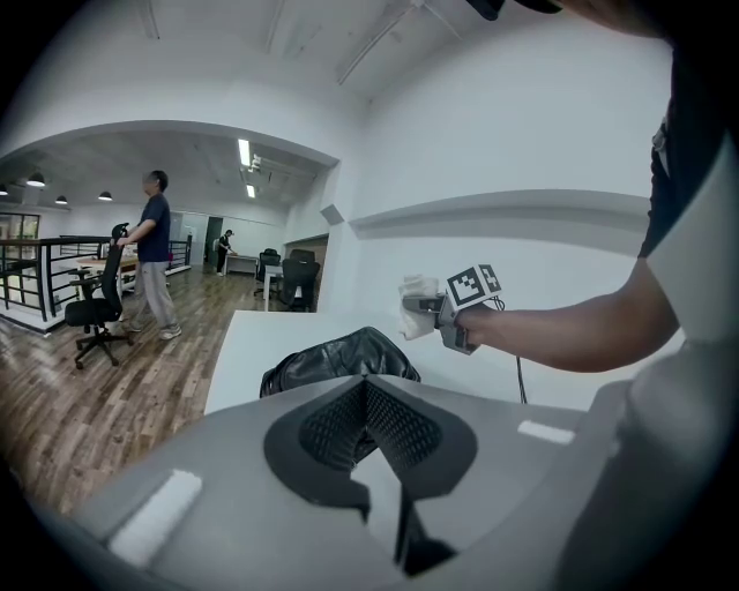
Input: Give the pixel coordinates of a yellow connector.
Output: Not found.
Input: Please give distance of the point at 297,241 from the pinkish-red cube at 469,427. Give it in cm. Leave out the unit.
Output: Not in the image.
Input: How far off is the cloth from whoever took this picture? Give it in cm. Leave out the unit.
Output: 37
